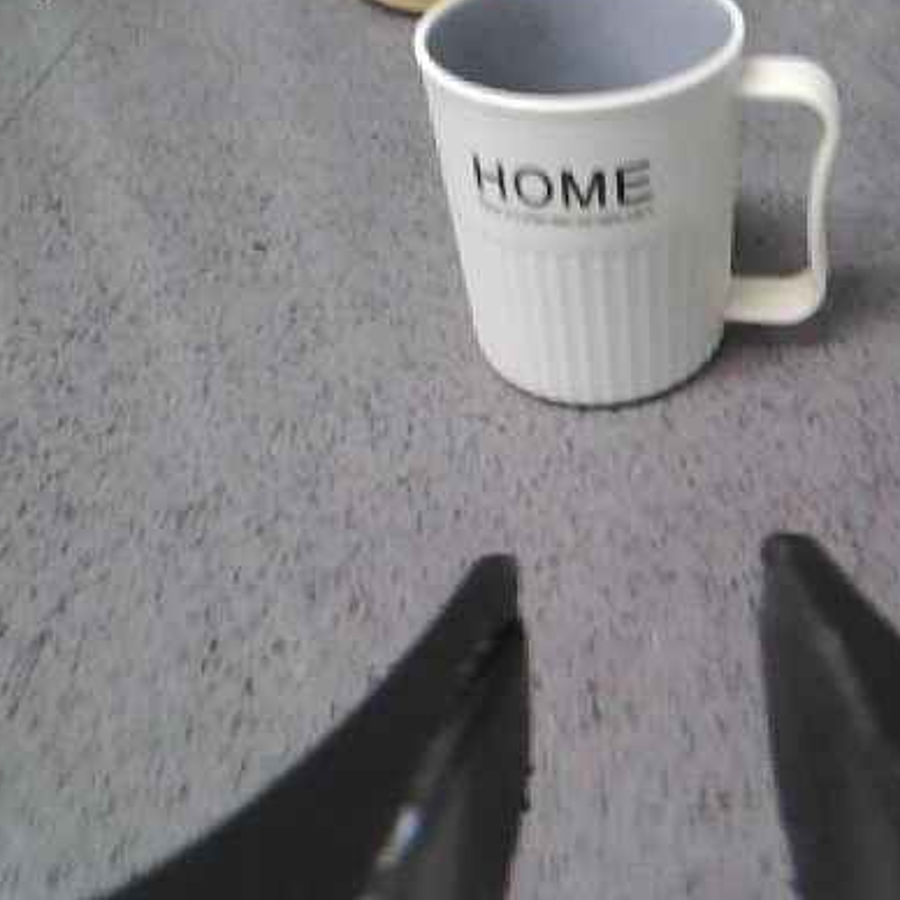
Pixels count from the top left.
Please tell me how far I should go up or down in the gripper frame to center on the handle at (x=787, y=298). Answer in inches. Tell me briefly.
It's 1.6 in down in the gripper's frame.
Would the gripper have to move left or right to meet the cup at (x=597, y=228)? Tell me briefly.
The cup at (x=597, y=228) is positioned to the gripper's left.
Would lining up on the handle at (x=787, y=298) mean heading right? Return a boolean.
true
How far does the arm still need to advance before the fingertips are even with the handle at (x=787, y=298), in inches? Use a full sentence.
Only counting the approach direction, the handle at (x=787, y=298) is forward of the fingertip plane by 8.6 in.
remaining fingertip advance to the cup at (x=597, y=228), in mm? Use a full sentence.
Looking down the gripper's axis, the fingertips are behind the cup at (x=597, y=228) by 173 mm.
